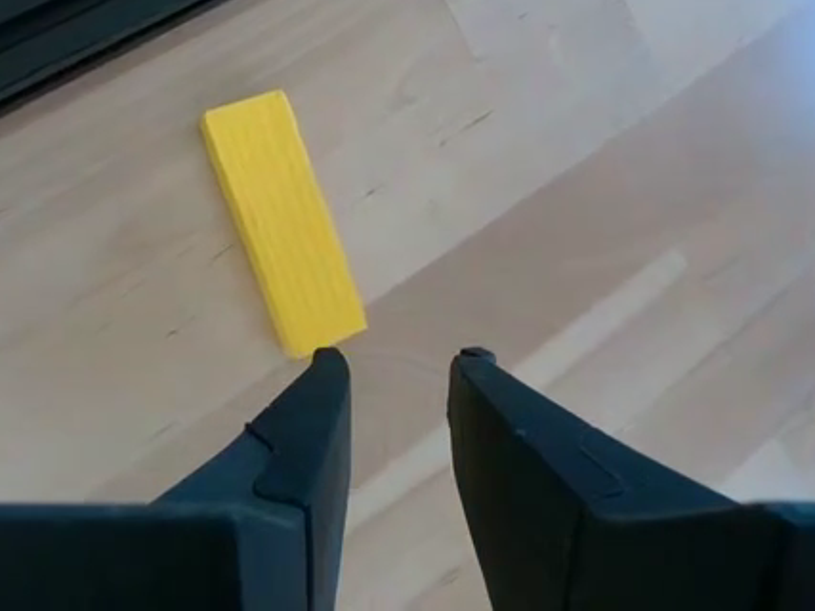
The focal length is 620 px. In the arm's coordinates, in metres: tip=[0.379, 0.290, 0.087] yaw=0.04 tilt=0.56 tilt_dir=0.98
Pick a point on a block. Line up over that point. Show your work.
Block: at (281, 218)
Spot straight below the gripper: (277, 362)
Gap right in the image ~ -0.003 m
Gap up in the image ~ 0.040 m
Image right, in the arm's axes = (cos(yaw), sin(yaw)) = (cos(0.04), sin(0.04)) = (0.999, 0.040)
Image up, in the arm's axes = (-sin(yaw), cos(yaw)) = (-0.040, 0.999)
Move = gap right * image right + gap up * image up = -0.003 * (0.999, 0.040) + 0.040 * (-0.040, 0.999) = (-0.005, 0.040) m
New position = tip + move = (0.379, 0.290) + (-0.005, 0.040) = (0.374, 0.330) m
Length of the move = sqrt((-0.005)**2 + 0.040**2) = 0.040 m
Lined up before moving (within 0.02 m)? 0.040 >= 0.02, so no
